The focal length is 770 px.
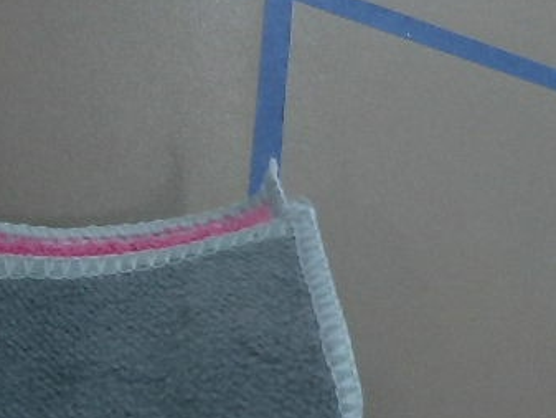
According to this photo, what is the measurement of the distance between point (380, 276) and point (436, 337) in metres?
0.028

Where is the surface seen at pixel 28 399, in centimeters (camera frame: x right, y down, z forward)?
(-5.9, 4.5, 18.5)

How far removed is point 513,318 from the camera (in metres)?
0.267

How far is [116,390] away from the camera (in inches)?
7.46

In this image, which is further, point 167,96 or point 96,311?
point 167,96

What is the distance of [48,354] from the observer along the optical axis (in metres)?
0.190

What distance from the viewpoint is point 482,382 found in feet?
0.830

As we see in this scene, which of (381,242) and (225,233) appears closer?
(225,233)

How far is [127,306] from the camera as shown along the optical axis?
7.88 inches

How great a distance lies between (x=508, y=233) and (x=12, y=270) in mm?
173

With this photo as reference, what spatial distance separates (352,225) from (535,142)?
0.315ft

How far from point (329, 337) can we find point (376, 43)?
4.77 inches

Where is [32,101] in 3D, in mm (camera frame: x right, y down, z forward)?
(-68, -30, 215)

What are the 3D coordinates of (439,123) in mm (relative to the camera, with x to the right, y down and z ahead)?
(59, -31, 278)

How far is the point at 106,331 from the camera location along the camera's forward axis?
196 mm

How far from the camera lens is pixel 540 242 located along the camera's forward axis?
284mm

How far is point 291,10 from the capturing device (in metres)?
0.263

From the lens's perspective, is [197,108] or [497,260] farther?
[497,260]

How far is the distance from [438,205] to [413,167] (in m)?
0.016

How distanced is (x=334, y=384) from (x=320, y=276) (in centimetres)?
3.2

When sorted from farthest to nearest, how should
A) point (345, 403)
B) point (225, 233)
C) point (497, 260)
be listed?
point (497, 260)
point (225, 233)
point (345, 403)

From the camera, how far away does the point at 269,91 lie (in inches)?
9.85

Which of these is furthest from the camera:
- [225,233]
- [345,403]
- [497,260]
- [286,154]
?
[497,260]
